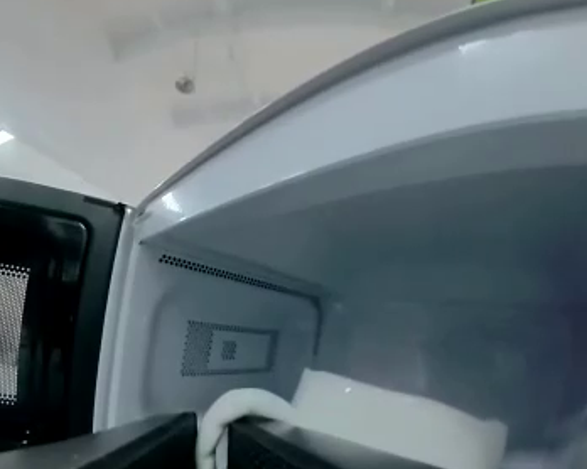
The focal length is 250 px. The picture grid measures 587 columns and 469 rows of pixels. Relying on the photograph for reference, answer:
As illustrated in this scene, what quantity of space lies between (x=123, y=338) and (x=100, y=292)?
0.038m

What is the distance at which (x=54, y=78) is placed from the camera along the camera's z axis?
161.0cm

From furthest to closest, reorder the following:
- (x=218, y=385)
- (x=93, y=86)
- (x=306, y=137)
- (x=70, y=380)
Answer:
(x=93, y=86), (x=218, y=385), (x=70, y=380), (x=306, y=137)

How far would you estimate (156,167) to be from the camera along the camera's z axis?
3439 millimetres

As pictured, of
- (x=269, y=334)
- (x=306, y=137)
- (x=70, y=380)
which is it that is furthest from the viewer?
(x=269, y=334)

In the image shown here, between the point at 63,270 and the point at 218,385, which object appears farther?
the point at 218,385

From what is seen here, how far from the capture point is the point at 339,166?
2.84 inches

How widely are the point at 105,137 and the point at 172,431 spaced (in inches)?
133.35

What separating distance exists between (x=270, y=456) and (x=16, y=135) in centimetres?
287.2

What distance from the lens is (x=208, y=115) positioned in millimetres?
3478

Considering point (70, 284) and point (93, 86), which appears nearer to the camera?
point (70, 284)

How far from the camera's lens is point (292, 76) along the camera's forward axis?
2.922m

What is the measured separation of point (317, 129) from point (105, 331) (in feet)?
0.585

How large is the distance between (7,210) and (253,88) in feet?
11.405

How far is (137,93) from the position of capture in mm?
2673

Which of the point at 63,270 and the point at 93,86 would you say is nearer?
the point at 63,270

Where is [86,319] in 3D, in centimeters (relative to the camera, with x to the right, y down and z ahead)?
(-14.1, 5.5, 13.0)

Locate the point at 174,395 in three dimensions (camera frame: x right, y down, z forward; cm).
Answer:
(-9.9, 14.1, 17.5)

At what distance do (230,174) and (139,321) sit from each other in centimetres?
13.1

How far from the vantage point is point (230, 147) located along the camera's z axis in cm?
10.7

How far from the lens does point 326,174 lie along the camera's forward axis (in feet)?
0.251

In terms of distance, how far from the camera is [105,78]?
216.7cm

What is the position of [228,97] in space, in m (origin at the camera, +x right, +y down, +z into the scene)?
(-0.747, -1.821, 3.174)
